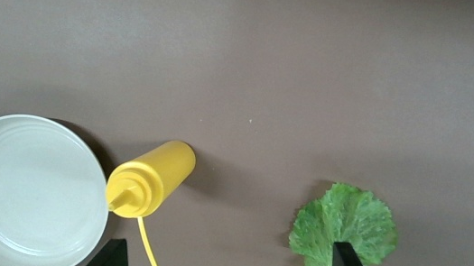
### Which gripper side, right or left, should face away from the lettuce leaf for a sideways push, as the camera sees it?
Left

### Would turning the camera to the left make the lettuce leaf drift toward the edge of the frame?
Yes

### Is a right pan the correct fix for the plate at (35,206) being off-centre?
No

